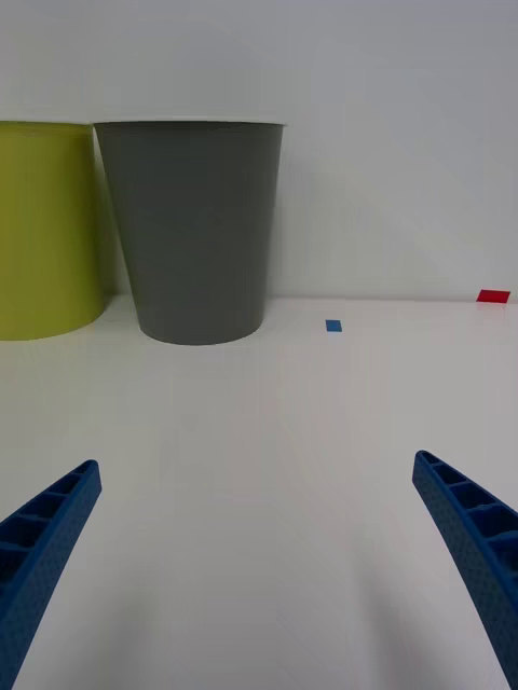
The spot at <50, 114>: less than 300 millimetres from camera?
=> No
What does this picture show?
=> It shows a dark gray bin and a yellow-green bin standing against a white wall, seen between two blue gripper fingers.
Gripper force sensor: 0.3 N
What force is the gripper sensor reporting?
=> The gripper force sensor reports 0.3 N.
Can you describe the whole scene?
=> Two tapered containers, one yellow-green and one dark gray, stand side by side on a white surface against a plain white wall. To their right are a small blue patch and a small red patch. Two blue gripper fingers reach in from the lower left and lower right corners.
Verify: the gray bin located at <193, 228> has smaller depth from the camera than the spot at <348, 511>.
=> No
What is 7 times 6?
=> 7 times 6 is 42.
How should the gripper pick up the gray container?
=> Grip it by the rim.
